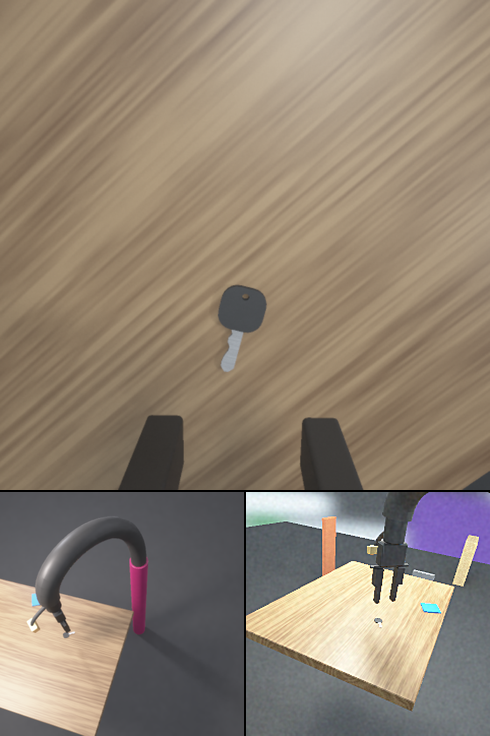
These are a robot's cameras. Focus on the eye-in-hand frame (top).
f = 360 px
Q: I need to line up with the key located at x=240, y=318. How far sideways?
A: left by 0.2 cm
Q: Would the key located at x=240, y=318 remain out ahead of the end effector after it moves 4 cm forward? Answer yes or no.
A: yes
